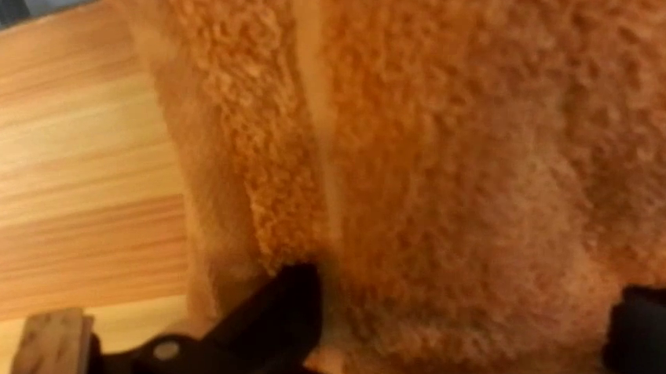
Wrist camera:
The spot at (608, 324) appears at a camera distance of 4.9 inches.
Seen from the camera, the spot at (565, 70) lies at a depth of 4.0 inches.
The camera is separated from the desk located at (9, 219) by 6.1 inches.
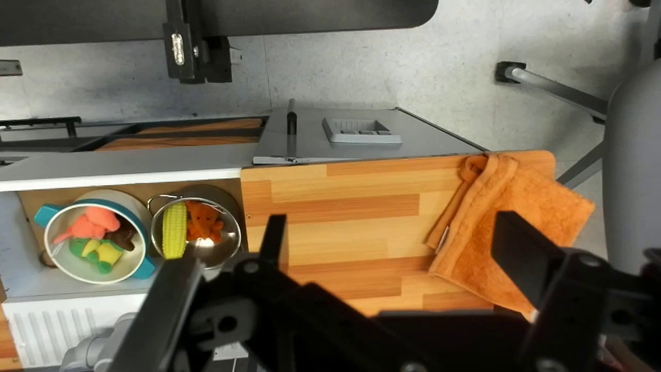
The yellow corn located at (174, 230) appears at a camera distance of 21.1 inches.
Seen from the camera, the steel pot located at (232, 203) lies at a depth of 21.1 inches.
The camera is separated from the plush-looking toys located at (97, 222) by 19.5 inches.
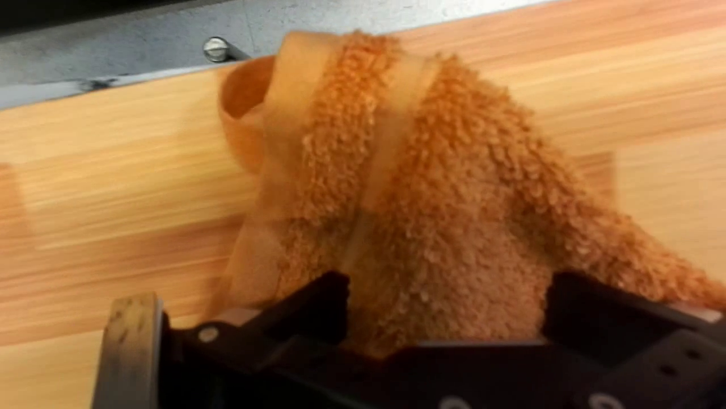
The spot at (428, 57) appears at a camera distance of 4.8 inches.
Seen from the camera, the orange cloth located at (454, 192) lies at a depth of 4.8 inches.
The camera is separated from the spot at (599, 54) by 4.9 inches.
